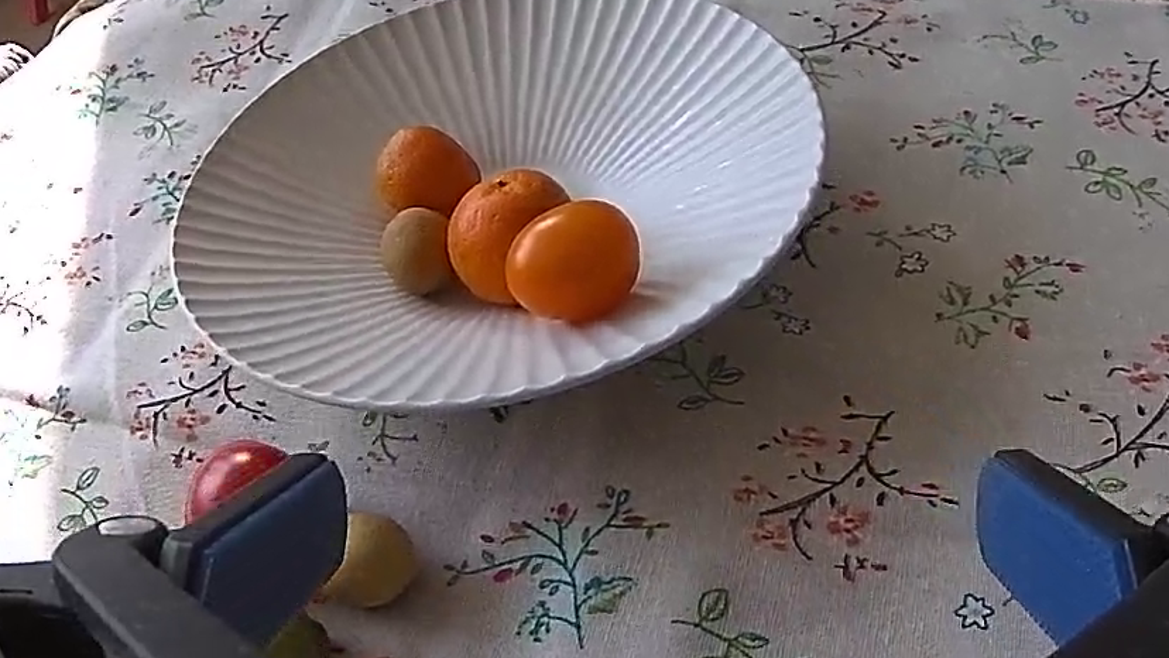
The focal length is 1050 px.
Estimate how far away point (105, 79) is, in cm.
46.9
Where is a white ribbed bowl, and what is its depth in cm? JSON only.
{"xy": [669, 48], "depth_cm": 37.7}
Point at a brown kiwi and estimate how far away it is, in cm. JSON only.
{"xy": [417, 250], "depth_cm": 32.1}
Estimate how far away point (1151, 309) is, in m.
0.298
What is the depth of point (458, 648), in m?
0.242
